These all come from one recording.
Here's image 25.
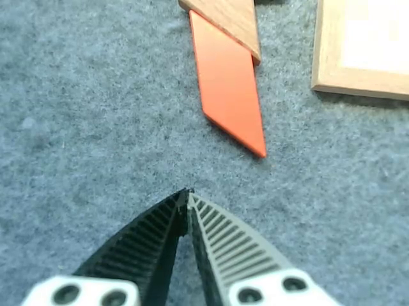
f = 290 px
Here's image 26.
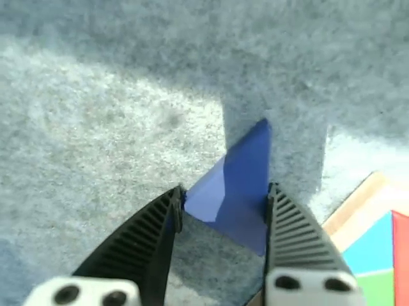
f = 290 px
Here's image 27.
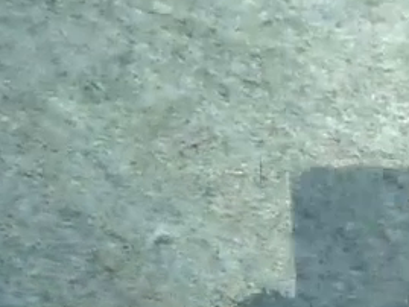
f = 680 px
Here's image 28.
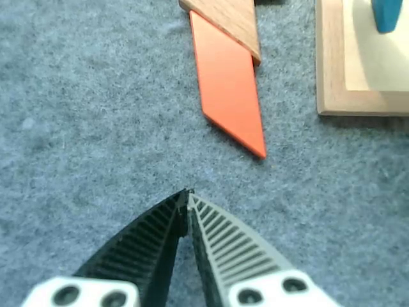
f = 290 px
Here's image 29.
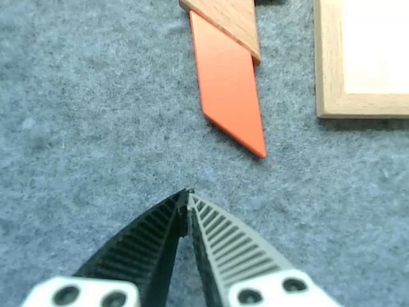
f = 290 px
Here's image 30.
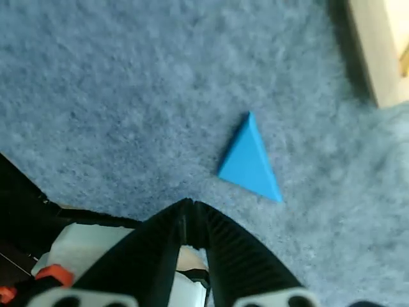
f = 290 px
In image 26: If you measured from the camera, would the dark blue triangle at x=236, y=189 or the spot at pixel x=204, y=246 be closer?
dark blue triangle at x=236, y=189

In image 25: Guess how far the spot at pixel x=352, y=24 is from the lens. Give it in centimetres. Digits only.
13.6

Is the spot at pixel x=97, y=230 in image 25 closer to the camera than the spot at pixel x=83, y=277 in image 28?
No.

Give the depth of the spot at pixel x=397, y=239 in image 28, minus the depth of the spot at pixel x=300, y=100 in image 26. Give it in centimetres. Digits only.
3.2

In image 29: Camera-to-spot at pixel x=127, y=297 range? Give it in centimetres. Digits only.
6.9

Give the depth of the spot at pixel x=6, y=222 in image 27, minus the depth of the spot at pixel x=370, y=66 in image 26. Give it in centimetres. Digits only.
8.3

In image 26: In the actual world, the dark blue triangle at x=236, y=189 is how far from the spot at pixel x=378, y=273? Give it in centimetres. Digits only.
7.8

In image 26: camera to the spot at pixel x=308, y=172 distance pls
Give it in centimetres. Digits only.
11.3

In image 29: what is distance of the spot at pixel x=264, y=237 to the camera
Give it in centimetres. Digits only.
13.3

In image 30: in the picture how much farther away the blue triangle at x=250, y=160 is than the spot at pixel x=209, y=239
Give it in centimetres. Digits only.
2.7

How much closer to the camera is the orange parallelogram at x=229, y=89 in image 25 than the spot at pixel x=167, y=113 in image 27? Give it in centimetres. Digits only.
3.0

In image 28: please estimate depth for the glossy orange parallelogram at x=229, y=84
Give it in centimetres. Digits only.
12.8

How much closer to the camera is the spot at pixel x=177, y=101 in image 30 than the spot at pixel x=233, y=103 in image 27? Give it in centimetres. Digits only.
3.3

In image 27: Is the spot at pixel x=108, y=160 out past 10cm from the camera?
Yes.

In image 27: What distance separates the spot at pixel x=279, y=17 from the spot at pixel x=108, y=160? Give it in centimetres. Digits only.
5.1

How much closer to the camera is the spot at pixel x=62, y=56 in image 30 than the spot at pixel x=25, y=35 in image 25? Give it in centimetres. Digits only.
2.3

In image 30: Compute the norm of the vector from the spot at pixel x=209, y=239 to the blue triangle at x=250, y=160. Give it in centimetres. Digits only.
4.3

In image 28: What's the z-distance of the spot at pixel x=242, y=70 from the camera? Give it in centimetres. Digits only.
12.9

